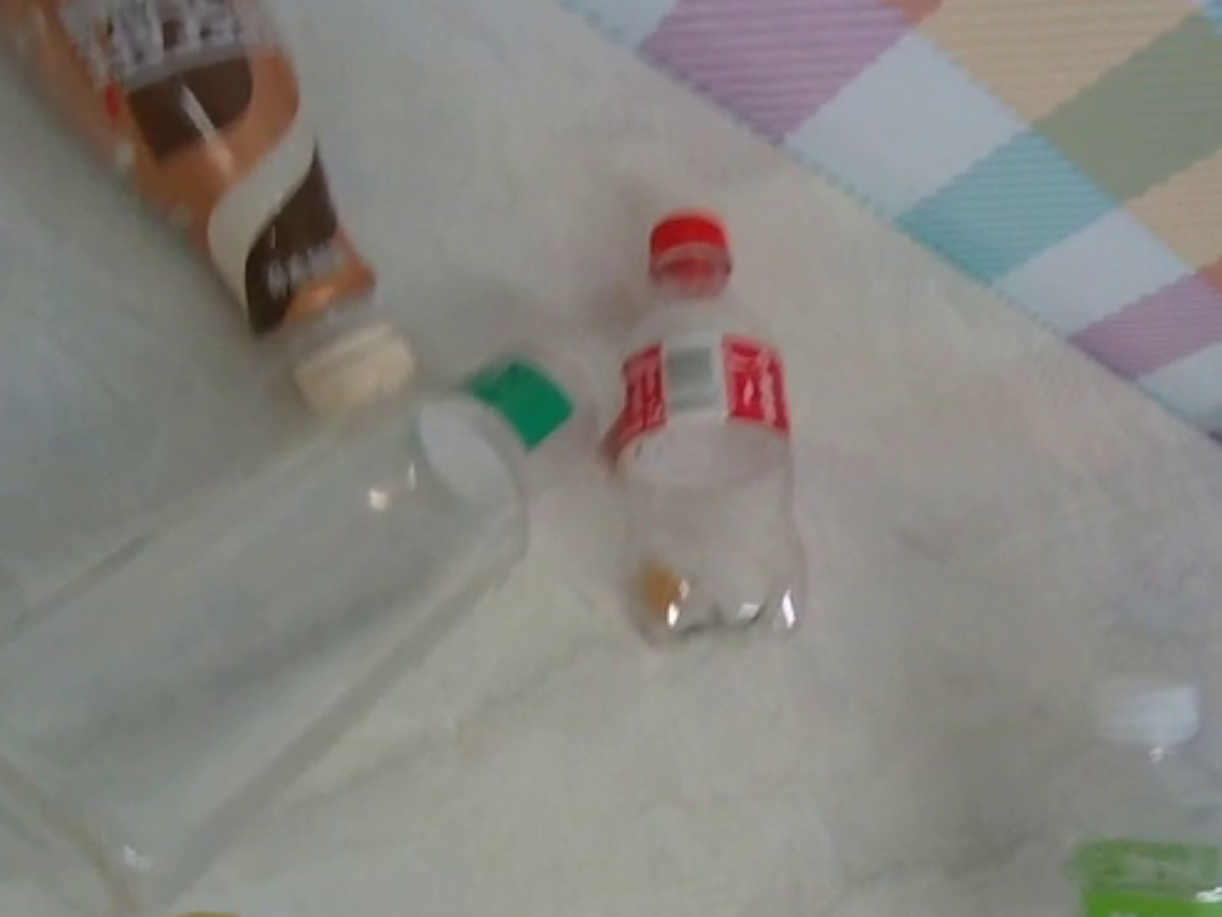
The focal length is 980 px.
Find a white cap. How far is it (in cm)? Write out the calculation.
Location: (368, 365)
Edges: (305, 395), (407, 344)
Apparent size = √((407 - 305)² + (395 - 344)²) = 114 px
True size ≈ 3.2 cm
Depth = focal length · true size / apparent size = 980 · 3.2 / 114 = 27.5 cm
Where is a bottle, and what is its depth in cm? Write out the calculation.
Location: (697, 439)
Edges: (611, 433), (786, 415)
Apparent size = √((786 - 611)² + (433 - 415)²) = 176 px
True size ≈ 6.1 cm
Depth = focal length · true size / apparent size = 980 · 6.1 / 176 = 34.0 cm
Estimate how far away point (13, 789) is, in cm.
17.4
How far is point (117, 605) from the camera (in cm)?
19.4
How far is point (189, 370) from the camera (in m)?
0.269
